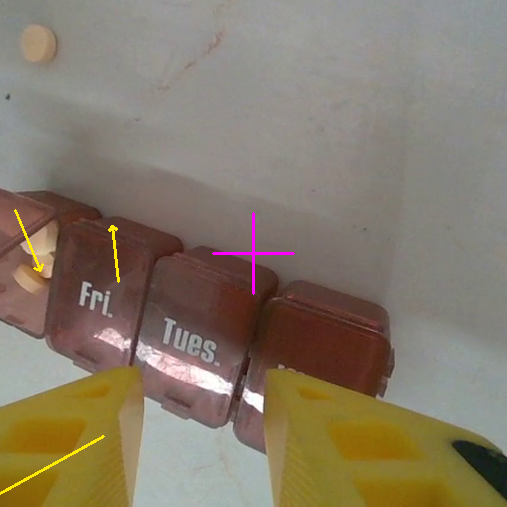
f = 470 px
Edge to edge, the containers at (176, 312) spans 2.7 centimetres.
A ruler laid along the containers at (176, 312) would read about 4.2 centimetres.
